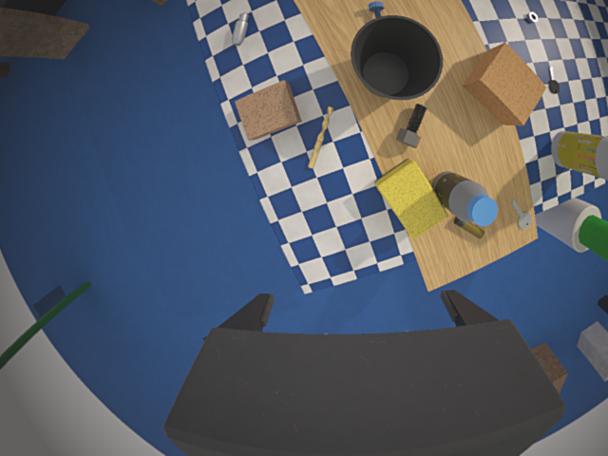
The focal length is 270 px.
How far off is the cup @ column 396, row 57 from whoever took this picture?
The depth is 10.5 inches.
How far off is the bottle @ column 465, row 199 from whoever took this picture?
The depth is 9.2 inches.
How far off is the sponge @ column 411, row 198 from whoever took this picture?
The depth is 11.7 inches.
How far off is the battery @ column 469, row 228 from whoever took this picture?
The depth is 12.5 inches.
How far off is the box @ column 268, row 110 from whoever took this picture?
The depth is 11.5 inches.
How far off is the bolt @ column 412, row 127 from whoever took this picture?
The depth is 11.1 inches.
